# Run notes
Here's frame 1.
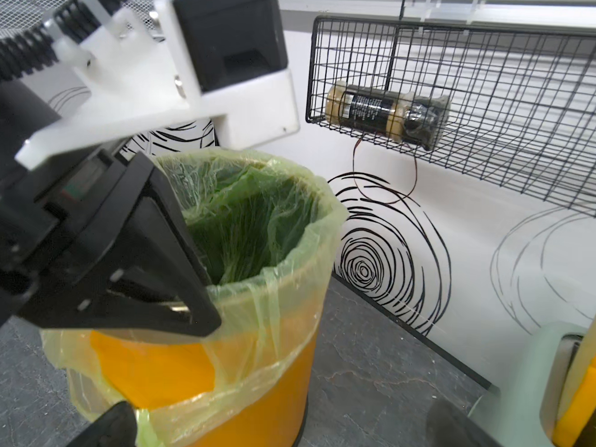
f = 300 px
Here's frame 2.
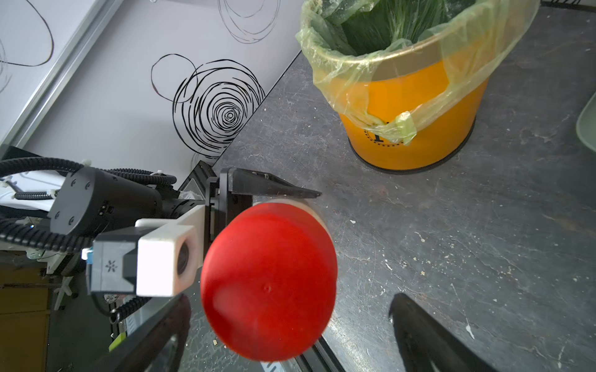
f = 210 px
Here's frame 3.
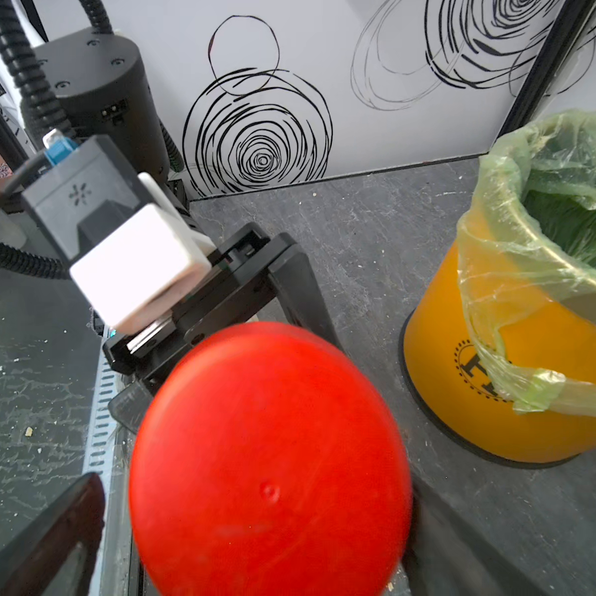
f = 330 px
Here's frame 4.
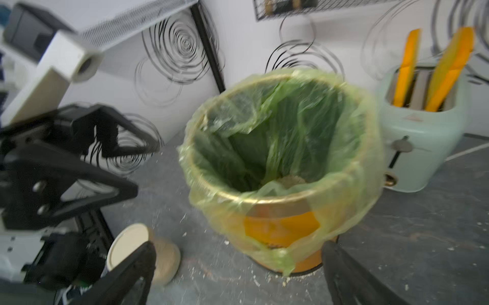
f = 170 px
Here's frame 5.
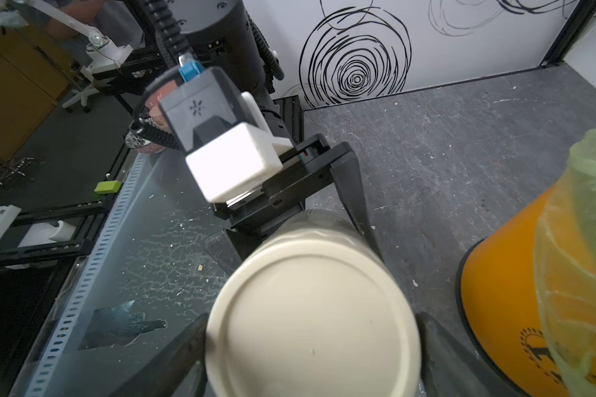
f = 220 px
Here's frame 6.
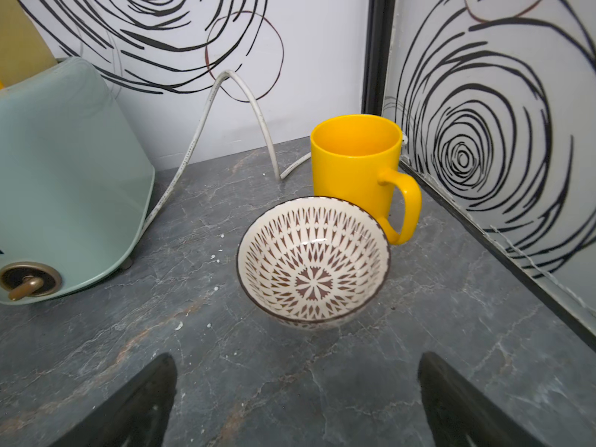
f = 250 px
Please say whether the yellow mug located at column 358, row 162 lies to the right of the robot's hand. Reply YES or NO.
YES
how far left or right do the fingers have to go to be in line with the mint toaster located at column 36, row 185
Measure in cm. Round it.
It's 20 centimeters left.
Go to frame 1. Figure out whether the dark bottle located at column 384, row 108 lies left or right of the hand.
That's right.
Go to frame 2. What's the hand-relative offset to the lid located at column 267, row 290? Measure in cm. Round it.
1 centimeter left, 1 centimeter up and 0 centimeters forward from the fingertips.
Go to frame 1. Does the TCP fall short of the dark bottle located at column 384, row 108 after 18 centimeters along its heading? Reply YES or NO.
YES
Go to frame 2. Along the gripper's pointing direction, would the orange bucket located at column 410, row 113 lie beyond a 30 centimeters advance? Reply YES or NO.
NO
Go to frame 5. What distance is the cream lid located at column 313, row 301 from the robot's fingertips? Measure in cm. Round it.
Something like 2 centimeters.
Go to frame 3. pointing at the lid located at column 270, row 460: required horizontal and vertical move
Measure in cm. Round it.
0 centimeters right and 3 centimeters up in the gripper's own frame.
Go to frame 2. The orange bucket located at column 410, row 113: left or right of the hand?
The orange bucket located at column 410, row 113? right.
